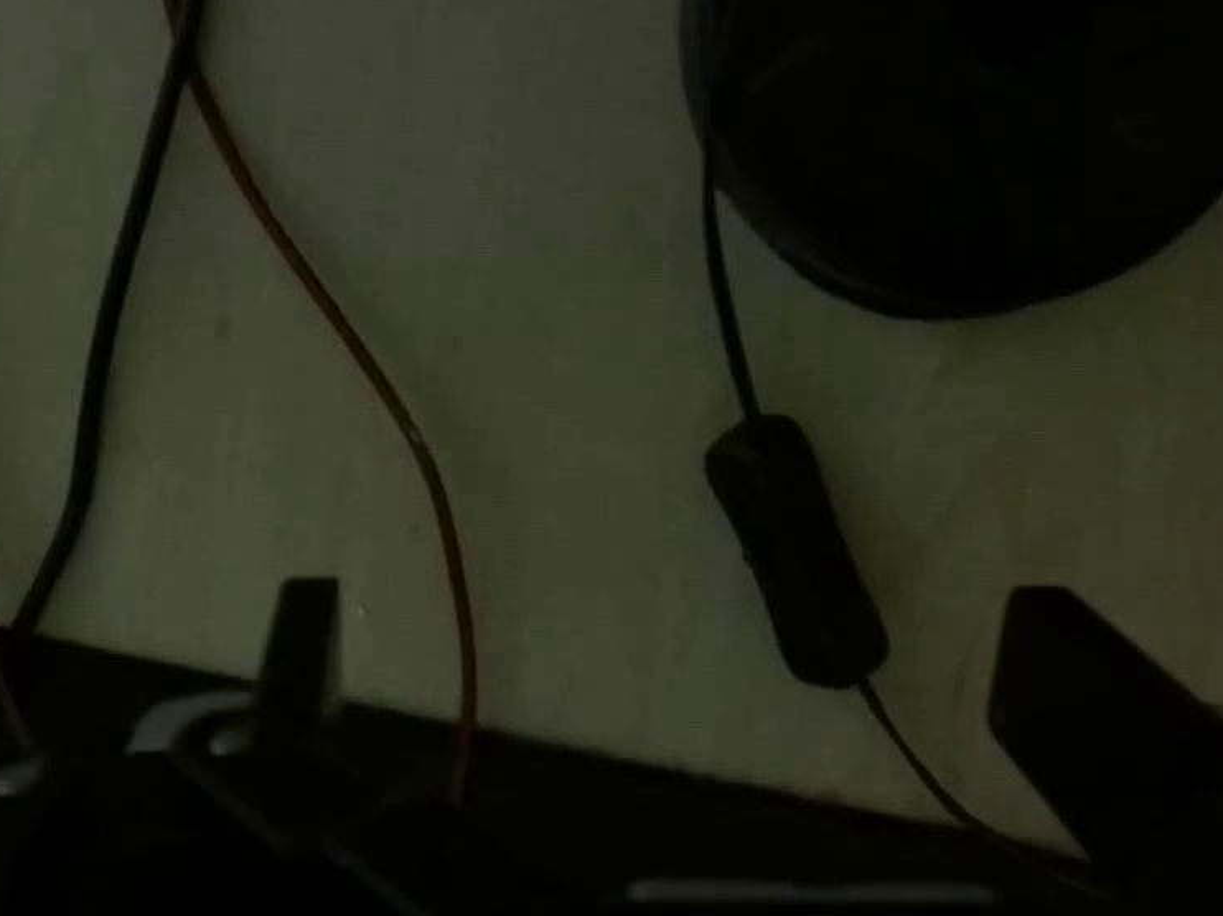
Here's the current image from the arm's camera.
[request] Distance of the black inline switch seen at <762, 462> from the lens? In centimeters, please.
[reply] 24.7 centimeters
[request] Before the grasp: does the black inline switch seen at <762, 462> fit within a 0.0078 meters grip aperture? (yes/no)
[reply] No
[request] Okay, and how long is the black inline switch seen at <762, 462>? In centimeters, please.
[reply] 6.0 centimeters
